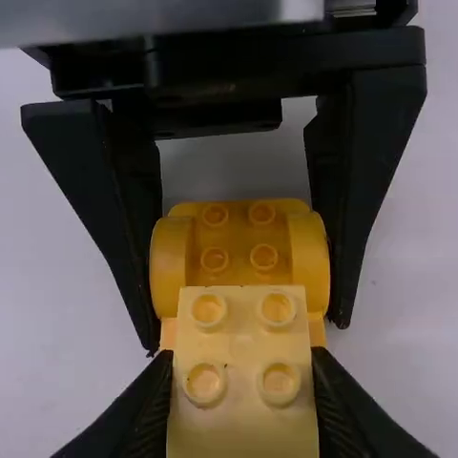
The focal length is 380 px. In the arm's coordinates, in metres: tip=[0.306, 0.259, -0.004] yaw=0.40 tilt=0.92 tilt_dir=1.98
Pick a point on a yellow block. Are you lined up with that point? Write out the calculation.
Yellow block: at (240, 398)
Going straight down, the gripper lands at: (246, 370)
Offset right in the image ≈ 0.000 m
Offset up in the image ≈ -0.006 m
Image right, in the arm's axes = (cos(yaw), sin(yaw)) = (cos(0.40), sin(0.40)) = (0.921, 0.389)
Image up, in the arm's axes = (-sin(yaw), cos(yaw)) = (-0.389, 0.921)
Move = offset right × image right + offset up × image up = 0.000 × (0.921, 0.389) + (-0.006) × (-0.389, 0.921) = (0.002, -0.006) m
Target = tip + move = (0.306, 0.259) + (0.002, -0.006) = (0.308, 0.253) m
Length of the move = √(0.002² + (-0.006)²) = 0.006 m
Lined up (within 0.02 m)? 0.006 < 0.02, so yes
